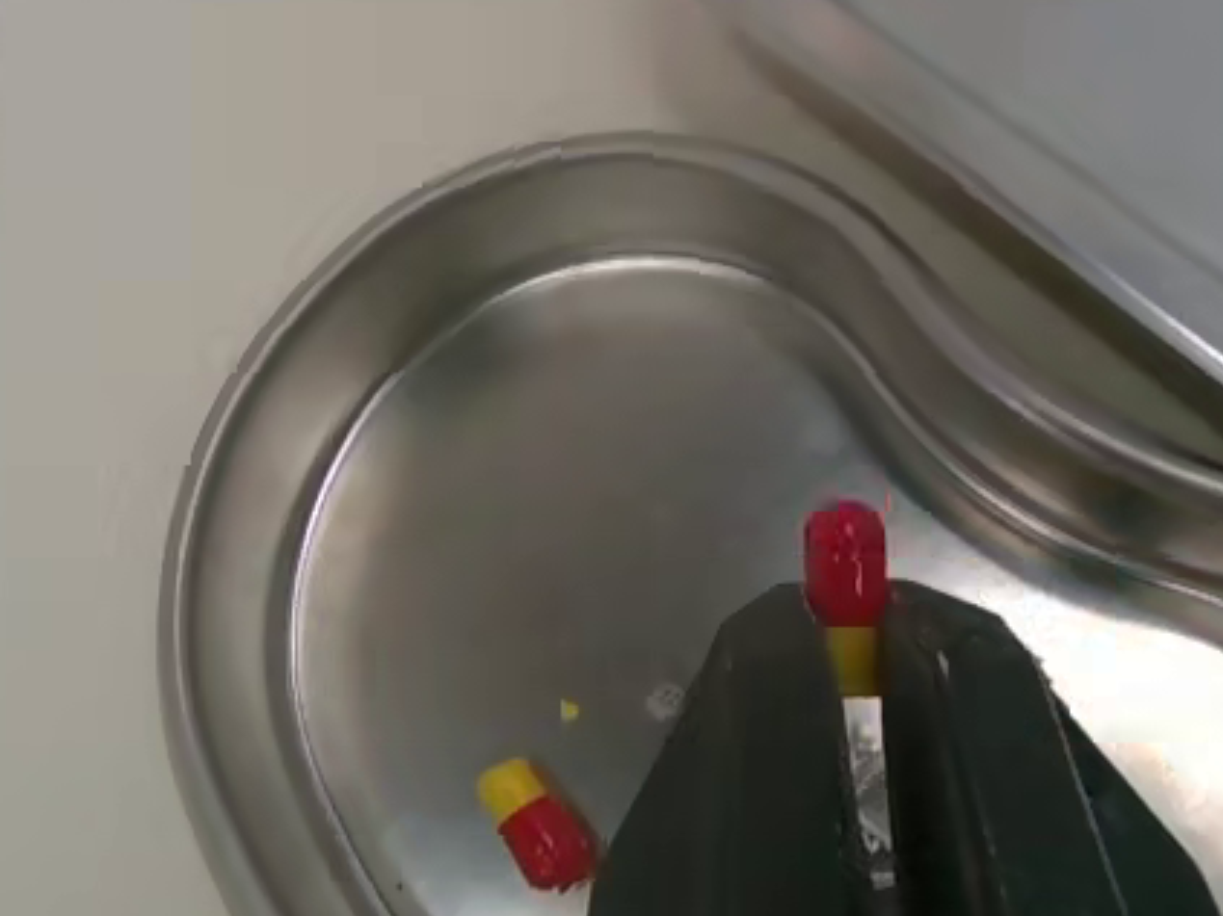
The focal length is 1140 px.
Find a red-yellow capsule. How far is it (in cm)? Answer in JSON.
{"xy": [550, 842], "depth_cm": 14.6}
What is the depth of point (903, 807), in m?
0.083
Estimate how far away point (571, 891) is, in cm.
15.3
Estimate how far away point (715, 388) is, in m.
0.174
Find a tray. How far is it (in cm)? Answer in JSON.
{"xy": [536, 431], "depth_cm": 17.9}
